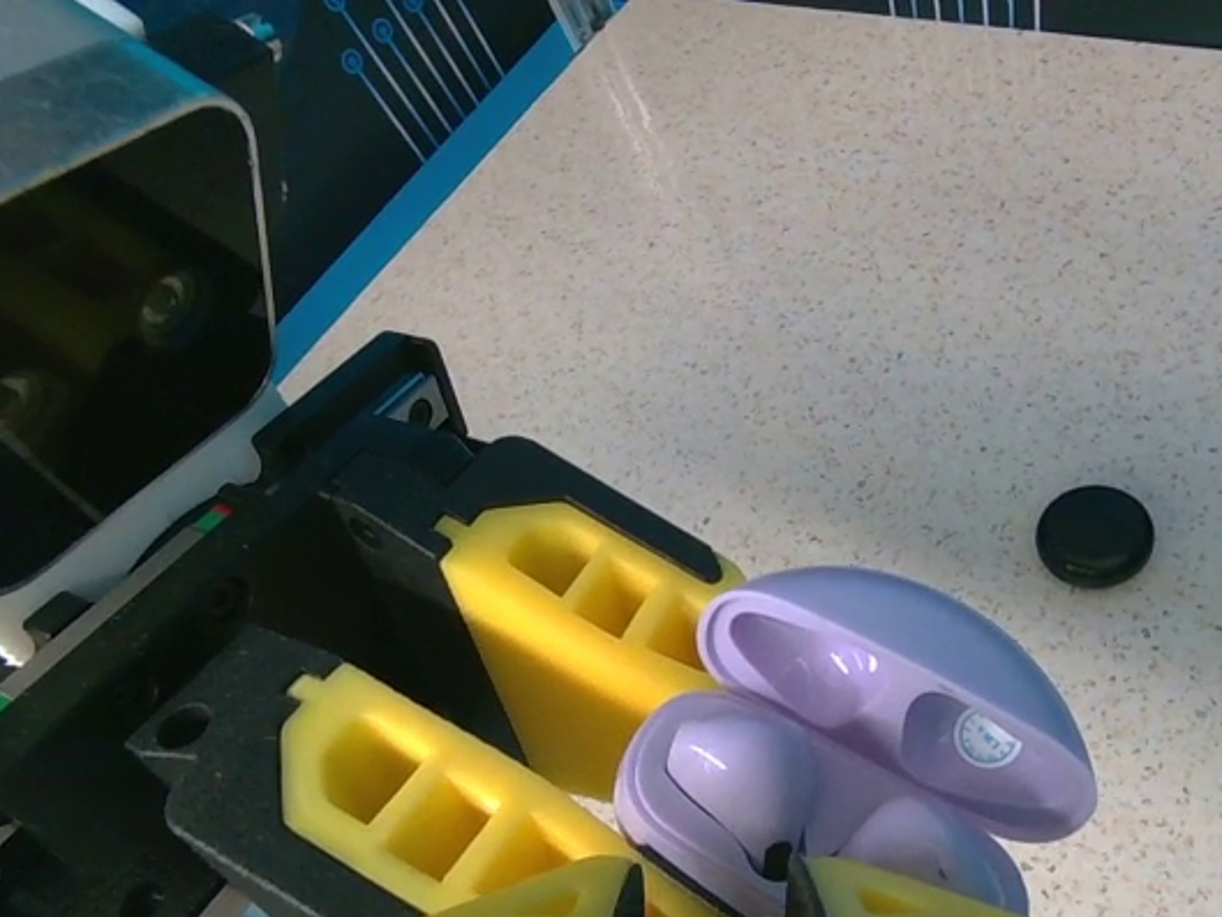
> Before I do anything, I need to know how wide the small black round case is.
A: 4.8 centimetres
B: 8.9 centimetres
A
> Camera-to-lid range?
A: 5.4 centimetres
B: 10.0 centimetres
B
